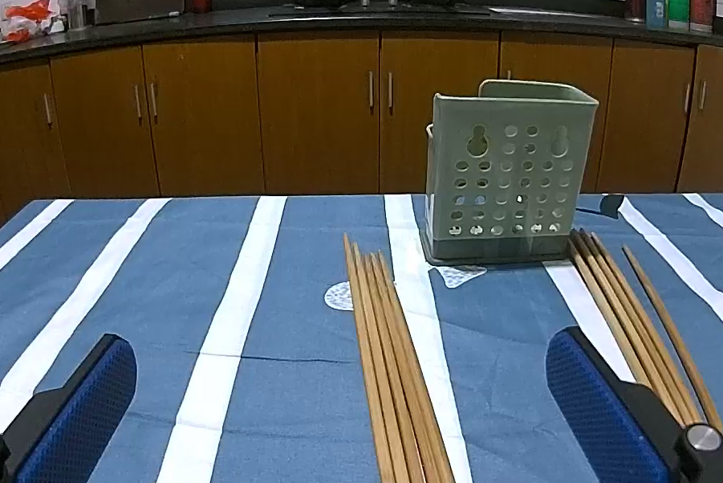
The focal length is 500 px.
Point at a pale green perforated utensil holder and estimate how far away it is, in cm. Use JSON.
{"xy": [505, 148], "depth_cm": 36.8}
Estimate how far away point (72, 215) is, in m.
0.496
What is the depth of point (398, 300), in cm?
36.1
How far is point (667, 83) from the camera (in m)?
1.483
